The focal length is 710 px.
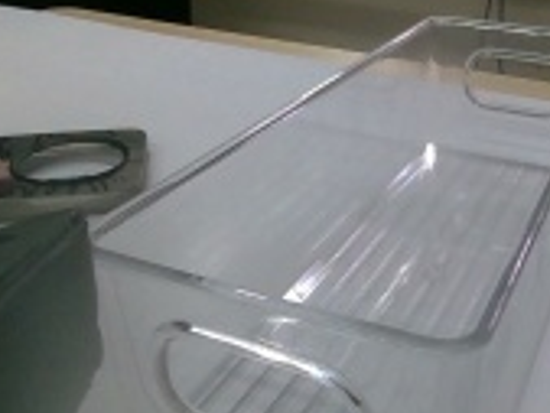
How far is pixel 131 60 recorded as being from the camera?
0.547m

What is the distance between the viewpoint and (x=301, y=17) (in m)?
1.735

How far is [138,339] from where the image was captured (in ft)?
0.575

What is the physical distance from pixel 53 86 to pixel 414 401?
1.369 ft

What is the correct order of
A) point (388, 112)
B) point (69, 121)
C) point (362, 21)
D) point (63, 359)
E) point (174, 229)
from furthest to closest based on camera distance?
point (362, 21) → point (69, 121) → point (388, 112) → point (174, 229) → point (63, 359)

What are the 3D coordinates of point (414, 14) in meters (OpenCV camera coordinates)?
(0.322, -0.439, 1.574)

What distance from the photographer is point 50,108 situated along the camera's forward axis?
464 millimetres

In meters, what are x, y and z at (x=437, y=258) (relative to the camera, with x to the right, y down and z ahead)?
(0.068, 0.022, 0.289)

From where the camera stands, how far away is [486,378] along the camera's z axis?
142mm

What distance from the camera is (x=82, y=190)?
1.116 ft

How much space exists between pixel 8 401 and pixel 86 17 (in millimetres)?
746

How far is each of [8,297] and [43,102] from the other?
42.5 centimetres

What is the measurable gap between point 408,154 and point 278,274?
0.126m

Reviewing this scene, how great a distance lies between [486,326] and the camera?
0.135 metres

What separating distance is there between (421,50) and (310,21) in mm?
1431

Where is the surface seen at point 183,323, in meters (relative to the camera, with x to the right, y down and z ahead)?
(-0.020, 0.026, 0.164)

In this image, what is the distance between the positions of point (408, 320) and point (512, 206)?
3.95 inches

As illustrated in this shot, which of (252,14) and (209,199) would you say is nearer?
(209,199)

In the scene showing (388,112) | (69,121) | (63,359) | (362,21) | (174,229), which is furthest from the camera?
(362,21)

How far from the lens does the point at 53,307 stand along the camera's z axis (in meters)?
0.080

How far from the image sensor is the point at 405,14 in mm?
1586

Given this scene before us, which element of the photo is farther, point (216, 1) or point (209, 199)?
point (216, 1)

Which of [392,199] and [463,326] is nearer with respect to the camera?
[463,326]
